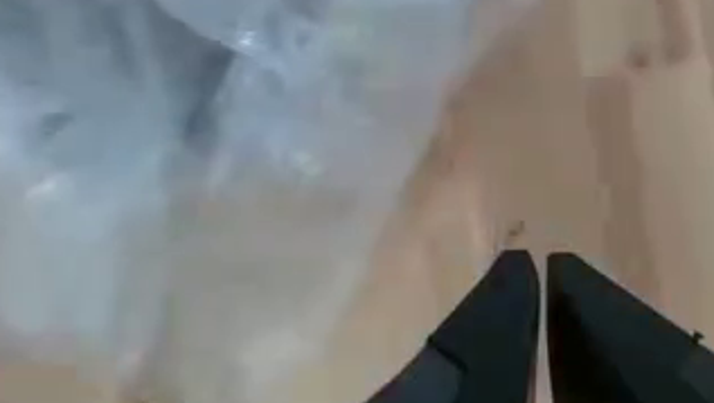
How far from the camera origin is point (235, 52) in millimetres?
277

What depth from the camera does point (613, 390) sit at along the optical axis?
0.07 meters

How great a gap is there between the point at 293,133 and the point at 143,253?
69 millimetres

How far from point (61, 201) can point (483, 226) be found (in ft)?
0.50

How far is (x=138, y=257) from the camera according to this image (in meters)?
0.28

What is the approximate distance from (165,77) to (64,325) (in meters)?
0.10

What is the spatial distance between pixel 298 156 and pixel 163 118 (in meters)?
0.05

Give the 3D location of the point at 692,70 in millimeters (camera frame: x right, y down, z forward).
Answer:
(121, -47, 246)

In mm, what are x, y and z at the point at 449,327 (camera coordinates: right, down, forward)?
(10, 14, 79)

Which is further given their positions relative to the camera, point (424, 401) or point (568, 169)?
point (568, 169)

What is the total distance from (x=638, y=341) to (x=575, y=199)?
18.7 cm

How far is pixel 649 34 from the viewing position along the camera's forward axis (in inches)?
9.82

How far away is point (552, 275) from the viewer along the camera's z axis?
0.09 m

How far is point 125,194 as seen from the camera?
282 millimetres

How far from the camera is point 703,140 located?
24.4cm

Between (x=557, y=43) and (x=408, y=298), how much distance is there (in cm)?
10.6

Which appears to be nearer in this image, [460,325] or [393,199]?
[460,325]

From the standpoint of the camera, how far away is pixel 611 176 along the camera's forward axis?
0.25 meters

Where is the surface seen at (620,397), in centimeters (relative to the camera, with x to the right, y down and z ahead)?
(2.4, 1.8, 6.5)

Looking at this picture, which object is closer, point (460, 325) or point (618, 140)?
point (460, 325)

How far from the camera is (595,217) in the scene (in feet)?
0.82
